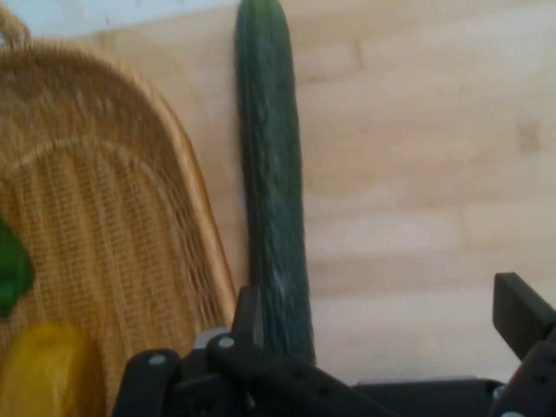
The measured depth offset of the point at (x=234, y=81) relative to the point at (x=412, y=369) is 56 mm.
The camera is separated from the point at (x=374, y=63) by 366 mm.
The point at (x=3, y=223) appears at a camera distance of 372 mm.
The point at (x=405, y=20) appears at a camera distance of 367 mm.
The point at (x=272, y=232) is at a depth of 334 mm.
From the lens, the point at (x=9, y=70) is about 354 mm away.
